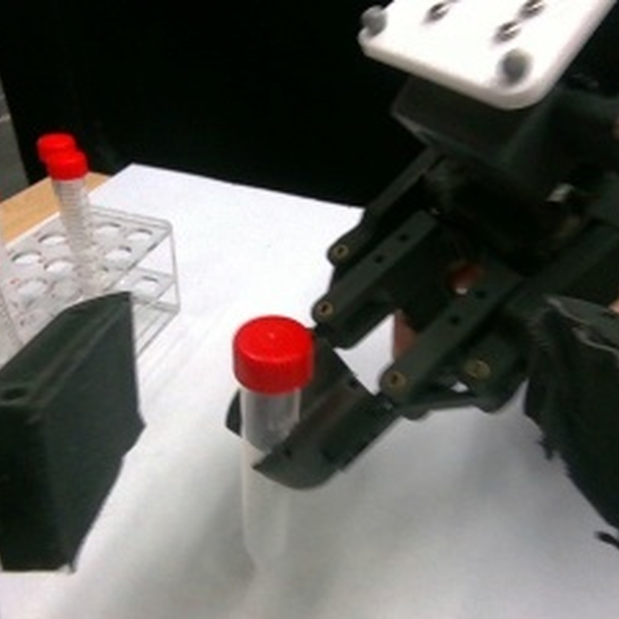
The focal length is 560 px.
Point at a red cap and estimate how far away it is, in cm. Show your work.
Position in the image: (272, 344)
Edges: (235, 354), (313, 354)
Apparent size = 313 − 235 = 78 px
True size ≈ 2.0 cm
Distance = focal length × true size ÷ apparent size = 560 × 2.0 ÷ 78 = 14.4 cm
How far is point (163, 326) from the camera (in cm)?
39.9
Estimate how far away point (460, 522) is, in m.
0.276
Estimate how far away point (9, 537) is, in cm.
7.4
